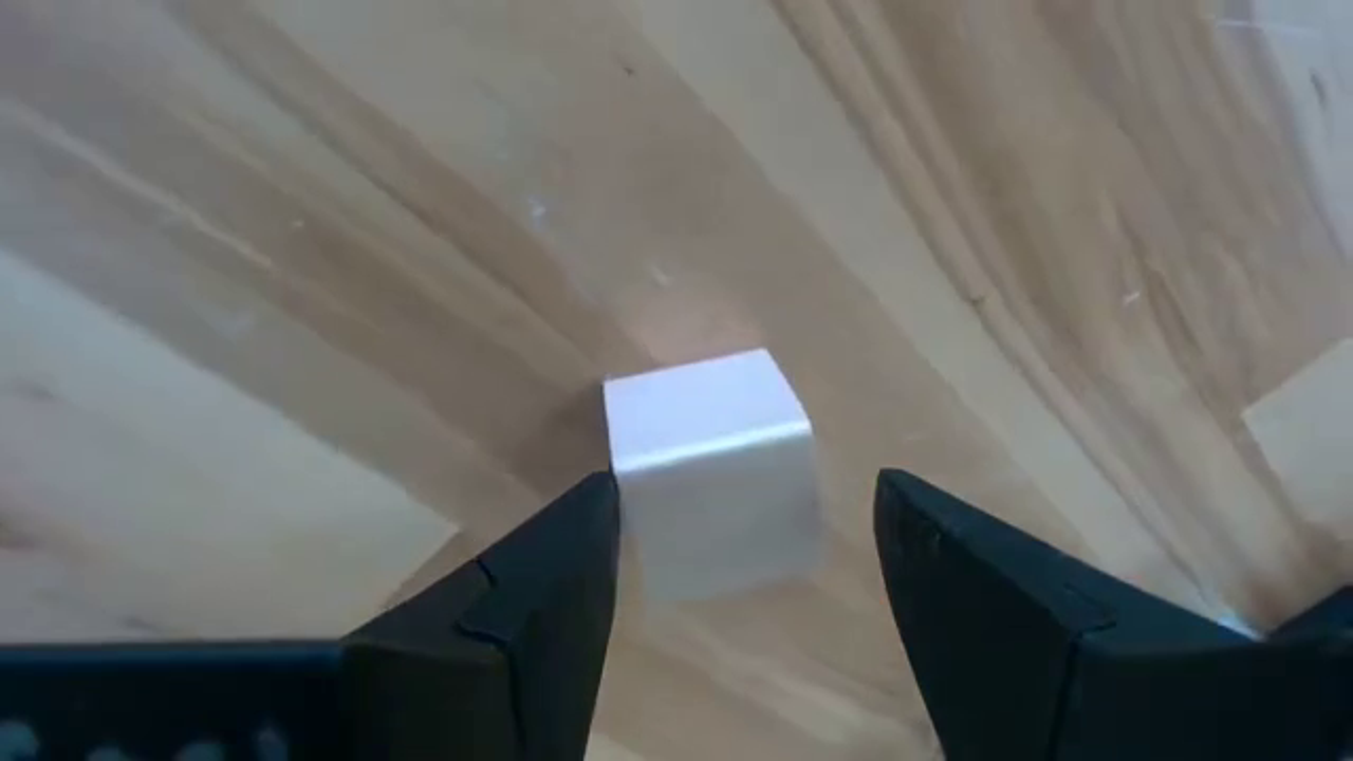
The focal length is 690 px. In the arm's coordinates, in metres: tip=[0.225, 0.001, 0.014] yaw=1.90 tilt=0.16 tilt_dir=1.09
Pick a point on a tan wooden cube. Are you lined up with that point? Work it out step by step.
Tan wooden cube: at (709, 470)
Going straight down, the gripper lands at: (756, 498)
Error right in the image ≈ -0.008 m
Error up in the image ≈ 0.007 m
Image right, in the arm's axes = (cos(yaw), sin(yaw)) = (cos(1.90), sin(1.90)) = (-0.323, 0.946)
Image up, in the arm's axes = (-sin(yaw), cos(yaw)) = (-0.946, -0.323)
Move = error right * image right + error up * image up = -0.008 * (-0.323, 0.946) + 0.007 * (-0.946, -0.323) = (-0.004, -0.010) m
Target = tip + move = (0.225, 0.001) + (-0.004, -0.010) = (0.221, -0.009) m
Distance to move = sqrt((-0.004)^2 + (-0.010)^2) = 0.011 m
Lined up (within 0.02 m)? 0.011 < 0.02, so yes
